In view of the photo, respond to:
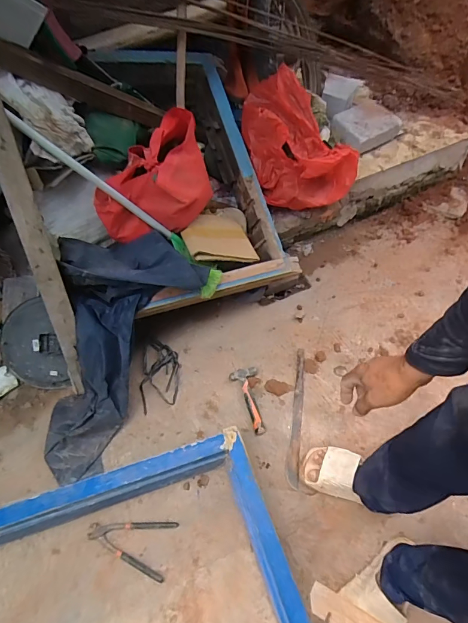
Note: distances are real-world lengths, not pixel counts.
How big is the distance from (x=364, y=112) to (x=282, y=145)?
562 mm

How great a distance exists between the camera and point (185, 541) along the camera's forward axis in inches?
37.50

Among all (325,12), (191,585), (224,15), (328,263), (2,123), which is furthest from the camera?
(325,12)

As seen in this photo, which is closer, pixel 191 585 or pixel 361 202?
pixel 191 585

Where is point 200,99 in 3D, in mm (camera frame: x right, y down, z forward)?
(-129, -810, 1420)

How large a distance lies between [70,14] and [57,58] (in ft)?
0.81

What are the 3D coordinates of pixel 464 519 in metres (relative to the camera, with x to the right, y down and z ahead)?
(0.613, 0.555, 0.990)

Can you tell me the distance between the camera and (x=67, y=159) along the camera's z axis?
931 millimetres

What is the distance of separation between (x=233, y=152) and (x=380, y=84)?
114.4cm

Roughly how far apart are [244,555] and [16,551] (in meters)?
0.57

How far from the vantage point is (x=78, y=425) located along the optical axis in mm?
1041

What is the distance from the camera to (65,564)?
909 millimetres

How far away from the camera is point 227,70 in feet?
4.56

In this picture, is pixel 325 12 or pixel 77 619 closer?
pixel 77 619

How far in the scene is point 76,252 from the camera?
100.7cm

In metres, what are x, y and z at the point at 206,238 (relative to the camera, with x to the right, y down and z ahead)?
(-0.082, -0.219, 1.118)

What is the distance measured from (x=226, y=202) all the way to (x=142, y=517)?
1.02m

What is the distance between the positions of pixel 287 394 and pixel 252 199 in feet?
2.17

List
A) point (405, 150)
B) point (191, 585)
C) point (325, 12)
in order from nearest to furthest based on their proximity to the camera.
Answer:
point (191, 585)
point (405, 150)
point (325, 12)

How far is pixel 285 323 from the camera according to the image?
1327 mm

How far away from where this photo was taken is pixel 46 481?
1.01 m

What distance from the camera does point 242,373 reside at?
119.0 cm

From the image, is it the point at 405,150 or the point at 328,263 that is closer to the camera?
the point at 328,263
